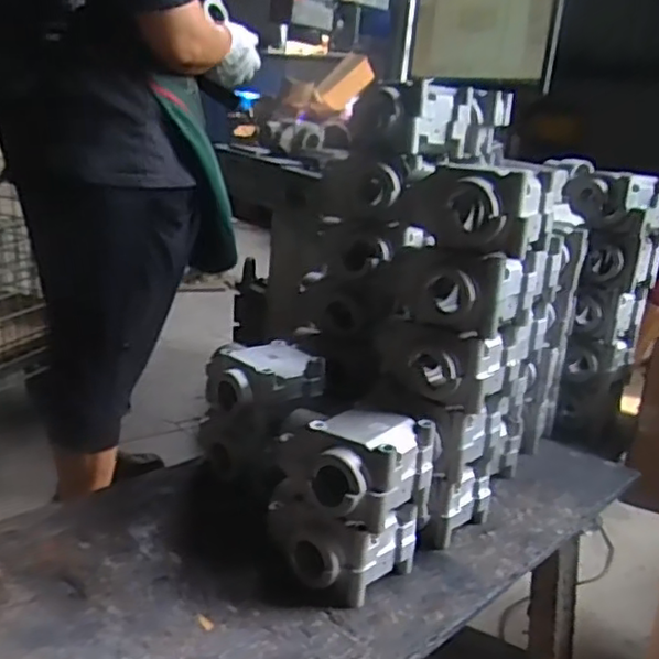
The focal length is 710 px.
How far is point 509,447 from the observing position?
0.98 meters

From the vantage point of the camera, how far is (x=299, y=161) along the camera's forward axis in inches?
65.75

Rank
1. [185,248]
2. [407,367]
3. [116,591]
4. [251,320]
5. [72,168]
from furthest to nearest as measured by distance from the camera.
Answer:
[251,320] → [185,248] → [72,168] → [407,367] → [116,591]

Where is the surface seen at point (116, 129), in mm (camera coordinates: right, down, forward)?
(-303, -283, 1066)

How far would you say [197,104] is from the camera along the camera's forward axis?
120.6 cm

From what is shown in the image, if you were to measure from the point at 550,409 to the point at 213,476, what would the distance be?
0.55 metres

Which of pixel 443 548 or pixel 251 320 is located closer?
pixel 443 548

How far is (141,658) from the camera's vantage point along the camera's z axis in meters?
0.60

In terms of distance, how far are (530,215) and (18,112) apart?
786 millimetres

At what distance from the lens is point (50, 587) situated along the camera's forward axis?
68.7 cm

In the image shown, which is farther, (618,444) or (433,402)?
(618,444)

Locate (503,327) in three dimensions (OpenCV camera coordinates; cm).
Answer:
(19.0, -0.1, 76.6)

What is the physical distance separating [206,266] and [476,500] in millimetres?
728

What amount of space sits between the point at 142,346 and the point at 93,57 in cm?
47.6

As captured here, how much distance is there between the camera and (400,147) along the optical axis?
87.4 cm

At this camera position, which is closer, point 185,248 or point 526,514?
point 526,514

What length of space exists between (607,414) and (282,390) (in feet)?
1.93

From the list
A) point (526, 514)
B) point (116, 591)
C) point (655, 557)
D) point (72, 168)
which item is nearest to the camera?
point (116, 591)

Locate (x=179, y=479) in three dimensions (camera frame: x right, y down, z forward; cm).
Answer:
(-19.0, 19.2, 90.2)

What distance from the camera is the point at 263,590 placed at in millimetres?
705

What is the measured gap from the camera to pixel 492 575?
754 mm

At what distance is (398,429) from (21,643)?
0.39 m

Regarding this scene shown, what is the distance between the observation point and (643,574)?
1604 millimetres
